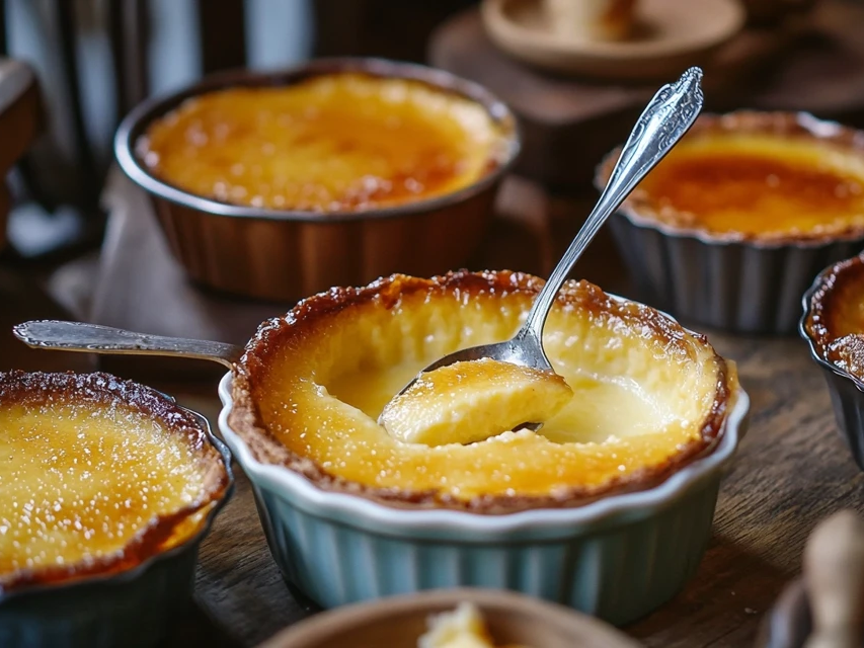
Query: Any idea how far the black fluted ramekin at (742,261) is from the brown ceramic ramekin at (318,236)? Roughly is fine.
Result: It comes to 13 cm.
Query: From the camera's point of view, is the teal fluted ramekin at (491,549) or the silver spoon at (618,188) farther away?
Result: The more distant is the silver spoon.
Query: Roughly how far is the silver spoon at (618,188) from the teal fluted ramekin at (491,549) in the actual scene? Roughly is fine.
Result: Around 12 cm.
